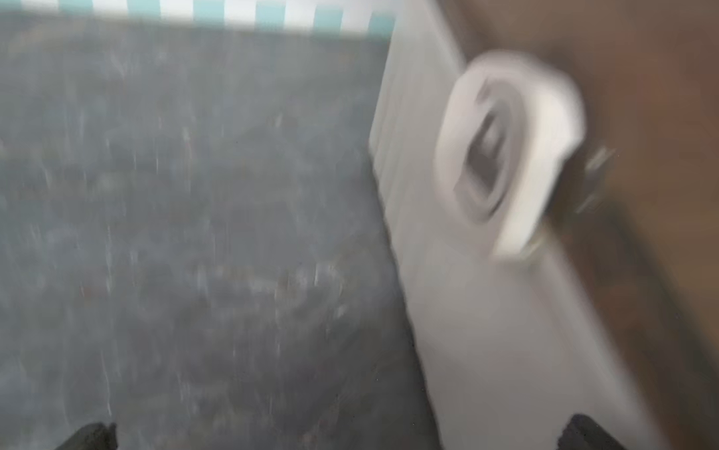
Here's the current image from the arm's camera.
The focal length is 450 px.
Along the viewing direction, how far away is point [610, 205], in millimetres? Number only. 108
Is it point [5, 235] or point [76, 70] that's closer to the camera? point [5, 235]
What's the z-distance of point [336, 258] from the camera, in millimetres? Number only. 270
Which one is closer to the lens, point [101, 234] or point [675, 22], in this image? point [675, 22]
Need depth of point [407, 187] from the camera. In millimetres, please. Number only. 246
